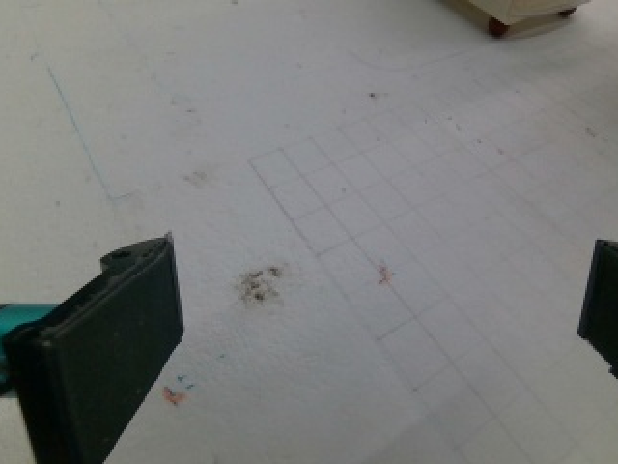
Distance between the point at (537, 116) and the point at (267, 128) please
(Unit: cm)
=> 19.5 centimetres
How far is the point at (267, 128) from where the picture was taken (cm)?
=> 26.4 centimetres
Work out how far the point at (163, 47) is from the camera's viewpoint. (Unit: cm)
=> 31.9 centimetres
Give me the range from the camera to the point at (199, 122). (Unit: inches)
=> 10.4 inches
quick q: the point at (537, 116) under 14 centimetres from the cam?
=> no
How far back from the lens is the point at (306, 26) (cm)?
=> 35.6 centimetres
